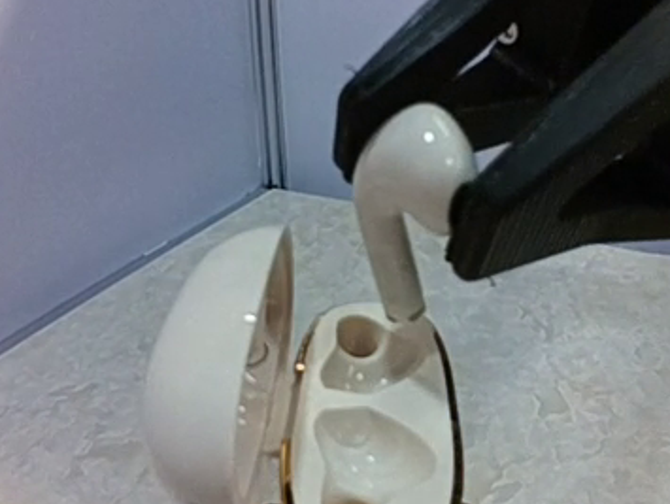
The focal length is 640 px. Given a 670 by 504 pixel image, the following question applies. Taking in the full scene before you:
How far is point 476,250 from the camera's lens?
2.99 inches

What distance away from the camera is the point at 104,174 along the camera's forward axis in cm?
75.0

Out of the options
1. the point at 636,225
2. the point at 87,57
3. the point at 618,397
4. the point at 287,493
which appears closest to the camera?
the point at 287,493

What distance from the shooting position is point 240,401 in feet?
0.243

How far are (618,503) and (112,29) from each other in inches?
28.12

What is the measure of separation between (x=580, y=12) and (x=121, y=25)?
0.717m

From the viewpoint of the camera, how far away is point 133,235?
81.3cm

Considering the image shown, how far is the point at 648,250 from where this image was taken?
30.29 inches

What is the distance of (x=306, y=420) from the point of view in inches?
3.33

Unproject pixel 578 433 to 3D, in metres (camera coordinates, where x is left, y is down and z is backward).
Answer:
(-0.194, 0.149, -0.481)

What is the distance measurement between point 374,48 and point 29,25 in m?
0.484

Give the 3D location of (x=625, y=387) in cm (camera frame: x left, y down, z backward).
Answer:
(-25.6, 12.4, -52.4)

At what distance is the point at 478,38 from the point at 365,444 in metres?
0.058

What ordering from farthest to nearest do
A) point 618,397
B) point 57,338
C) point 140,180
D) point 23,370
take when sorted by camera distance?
point 140,180, point 57,338, point 23,370, point 618,397

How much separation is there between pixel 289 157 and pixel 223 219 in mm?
203

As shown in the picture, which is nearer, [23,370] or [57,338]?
[23,370]

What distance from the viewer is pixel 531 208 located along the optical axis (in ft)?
0.247

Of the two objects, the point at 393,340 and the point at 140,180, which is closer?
the point at 393,340

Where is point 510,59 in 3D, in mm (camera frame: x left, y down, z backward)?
(-37, -41, -128)

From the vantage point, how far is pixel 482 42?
0.289 feet

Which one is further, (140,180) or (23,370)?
(140,180)

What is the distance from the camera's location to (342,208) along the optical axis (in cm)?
91.8

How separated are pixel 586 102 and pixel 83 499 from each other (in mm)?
474
